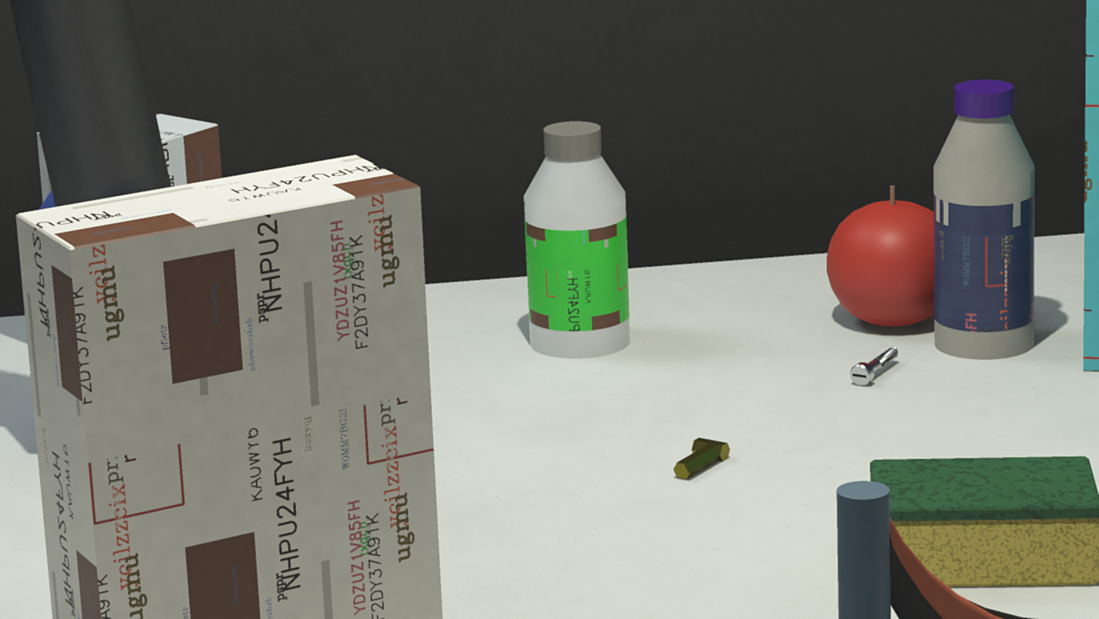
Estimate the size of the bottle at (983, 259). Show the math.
Physical size ≈ 14.4 cm
Edges: (983, 80), (983, 359)
Size in pixels = 359 - 80 = 279 px
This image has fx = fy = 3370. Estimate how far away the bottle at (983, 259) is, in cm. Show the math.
Depth = focal length × physical size / size in pixels = 3370 × 14.4 / 279 = 173.9 cm
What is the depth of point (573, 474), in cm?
160.7
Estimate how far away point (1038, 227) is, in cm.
207.3
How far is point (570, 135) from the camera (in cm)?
175.1
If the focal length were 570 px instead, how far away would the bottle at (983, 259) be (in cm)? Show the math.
Depth = focal length × physical size / size in pixels = 570 × 14.4 / 279 = 29.4 cm
